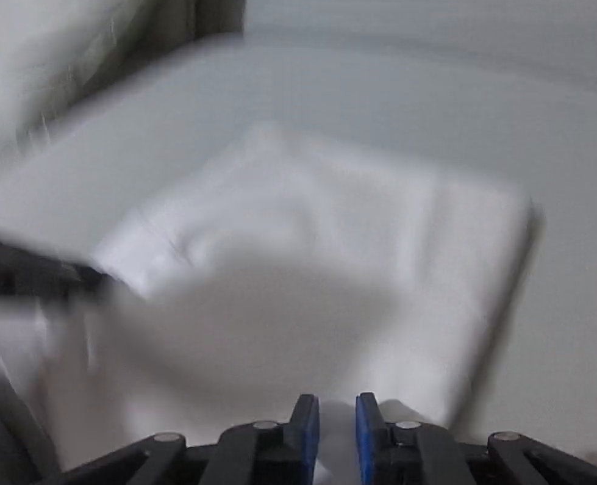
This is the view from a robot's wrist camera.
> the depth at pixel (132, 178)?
17.1 in
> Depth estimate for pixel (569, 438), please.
6.6 in
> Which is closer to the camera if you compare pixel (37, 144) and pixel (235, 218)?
pixel (235, 218)
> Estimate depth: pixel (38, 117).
25.3 in
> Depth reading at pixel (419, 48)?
22.9 in
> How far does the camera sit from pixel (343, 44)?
25.7 in
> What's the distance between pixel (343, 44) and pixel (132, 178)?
15.6 in
